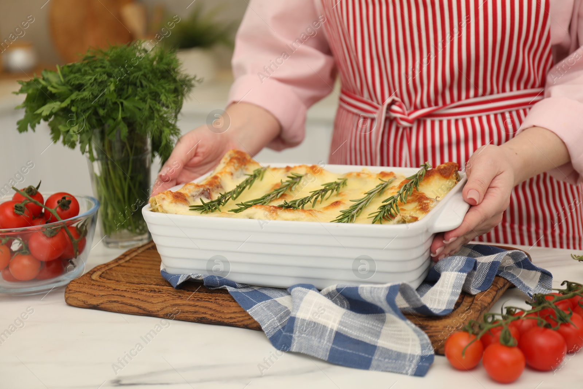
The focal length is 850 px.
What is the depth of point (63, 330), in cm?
88.2
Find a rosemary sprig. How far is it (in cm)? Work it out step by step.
Location: (230, 193)
Endpoints: (191, 210), (267, 167)
Apparent span = √((267 - 191)² + (210 - 167)²) = 87 px
Actual span ≈ 10.0 cm
Depth = focal length × actual span / apparent span = 850 × 10.0 / 87 = 97.7 cm
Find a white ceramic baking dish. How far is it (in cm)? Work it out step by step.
Location: (305, 245)
Endpoints: (158, 249), (461, 221)
Apparent span = √((461 - 158)² + (249 - 221)²) = 304 px
Actual span ≈ 31.5 cm
Depth = focal length × actual span / apparent span = 850 × 31.5 / 304 = 88.1 cm
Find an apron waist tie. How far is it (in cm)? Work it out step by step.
Location: (432, 112)
Endpoints: (339, 104), (542, 97)
Apparent span = √((542 - 339)² + (104 - 97)²) = 203 px
Actual span ≈ 27.2 cm
Depth = focal length × actual span / apparent span = 850 × 27.2 / 203 = 113.9 cm
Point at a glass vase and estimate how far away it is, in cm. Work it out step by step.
Location: (121, 185)
Endpoints: (118, 132), (125, 247)
Apparent span = √((125 - 118)² + (247 - 132)²) = 115 px
Actual span ≈ 14.6 cm
Depth = focal length × actual span / apparent span = 850 × 14.6 / 115 = 107.9 cm
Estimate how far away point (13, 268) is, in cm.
93.1
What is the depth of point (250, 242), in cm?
88.7
